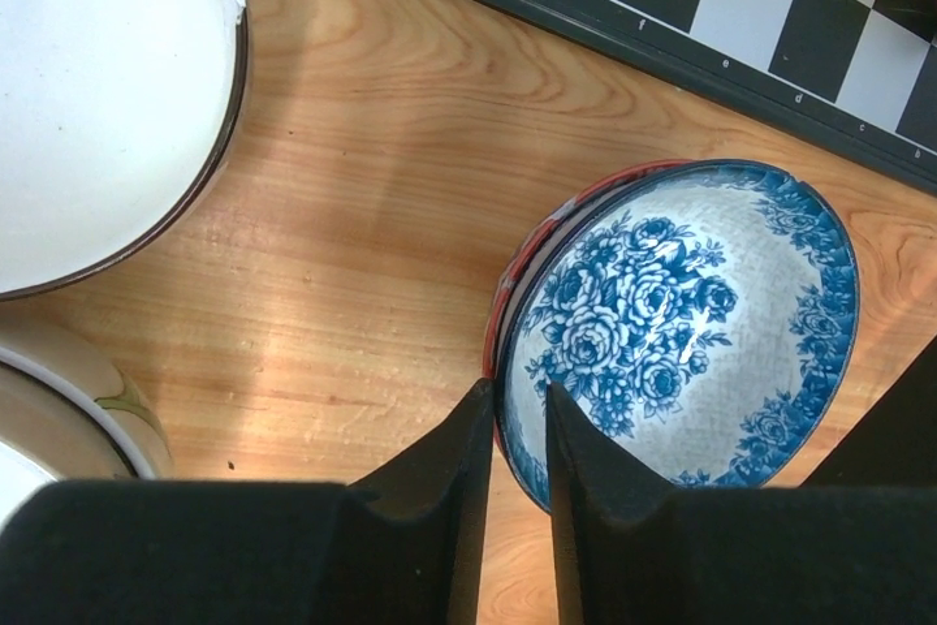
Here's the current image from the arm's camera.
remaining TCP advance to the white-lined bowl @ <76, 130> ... 0.05 metres
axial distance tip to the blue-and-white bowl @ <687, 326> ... 0.04 metres
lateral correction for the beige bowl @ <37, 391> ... 0.10 metres left
